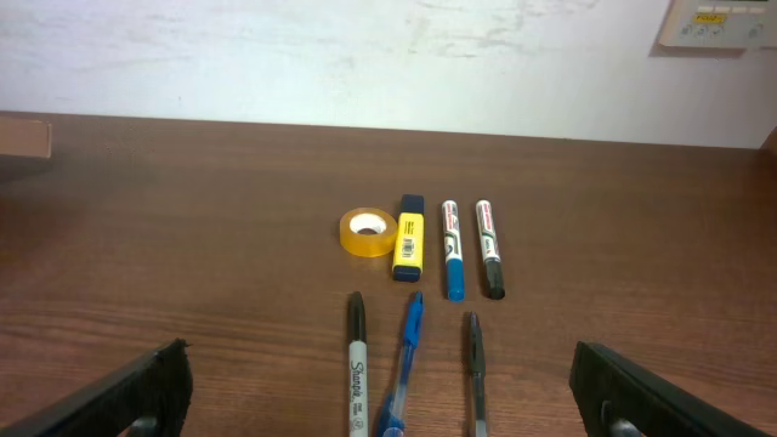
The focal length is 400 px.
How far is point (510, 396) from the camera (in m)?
0.26
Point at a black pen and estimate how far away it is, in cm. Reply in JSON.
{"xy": [478, 363], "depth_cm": 27.5}
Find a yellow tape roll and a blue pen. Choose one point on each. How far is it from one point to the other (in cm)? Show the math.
Yellow tape roll: pixel (373, 244), depth: about 36.6 cm
Blue pen: pixel (454, 261), depth: about 34.8 cm
Gap across the image: about 7.4 cm
Depth gap = 36.6 - 34.8 = 1.8 cm
Distance = sqrt(gap across the image^2 + depth gap^2) = sqrt(7.4^2 + 1.8^2) = 7.6 cm
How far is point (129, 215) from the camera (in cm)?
41.4
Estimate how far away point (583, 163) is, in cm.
54.7
